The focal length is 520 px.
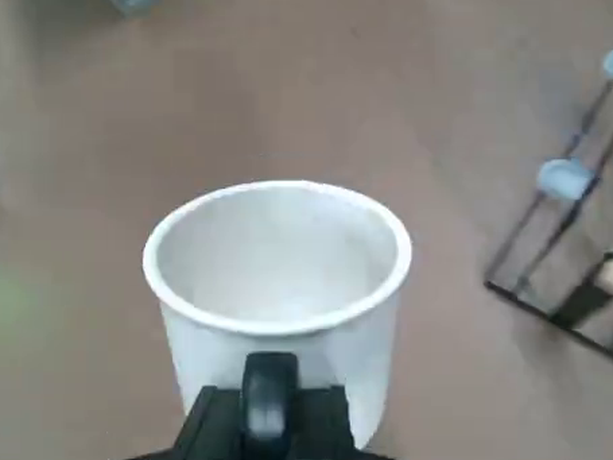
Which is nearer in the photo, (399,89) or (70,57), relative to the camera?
(399,89)

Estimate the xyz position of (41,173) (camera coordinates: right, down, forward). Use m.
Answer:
(-0.306, -0.065, 0.601)

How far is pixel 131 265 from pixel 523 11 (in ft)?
1.476

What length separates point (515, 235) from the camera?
42.8cm

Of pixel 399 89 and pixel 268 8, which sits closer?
pixel 399 89

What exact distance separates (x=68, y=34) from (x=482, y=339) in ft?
1.989

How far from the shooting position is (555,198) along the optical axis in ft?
1.401

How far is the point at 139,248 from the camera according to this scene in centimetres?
53.0

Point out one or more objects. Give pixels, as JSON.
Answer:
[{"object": "white cup", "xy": [274, 282]}]

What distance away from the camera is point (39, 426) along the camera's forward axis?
0.499 m

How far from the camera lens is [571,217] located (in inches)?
16.50

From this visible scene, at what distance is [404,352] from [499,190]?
0.520 feet

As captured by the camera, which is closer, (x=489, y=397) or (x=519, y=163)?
(x=489, y=397)

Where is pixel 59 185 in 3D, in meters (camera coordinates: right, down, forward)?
(-0.278, -0.050, 0.587)

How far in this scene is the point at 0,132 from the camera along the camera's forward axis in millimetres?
642

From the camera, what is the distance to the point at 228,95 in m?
0.558

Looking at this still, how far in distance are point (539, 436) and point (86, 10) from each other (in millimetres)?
685

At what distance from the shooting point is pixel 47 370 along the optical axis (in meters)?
0.516
